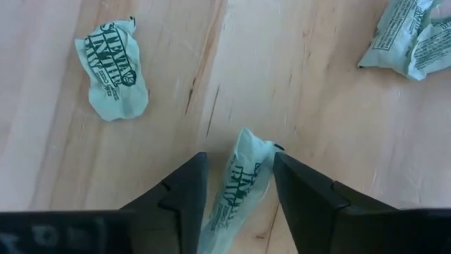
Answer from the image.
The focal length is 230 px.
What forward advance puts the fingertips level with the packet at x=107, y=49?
1.1 centimeters.
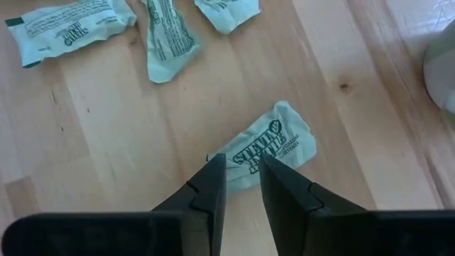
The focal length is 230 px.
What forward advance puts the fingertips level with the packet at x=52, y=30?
2.6 centimeters.
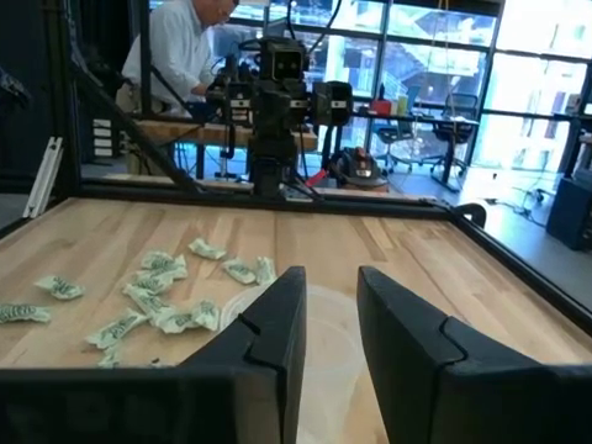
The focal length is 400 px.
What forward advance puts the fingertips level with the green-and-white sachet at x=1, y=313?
22.3 centimeters.
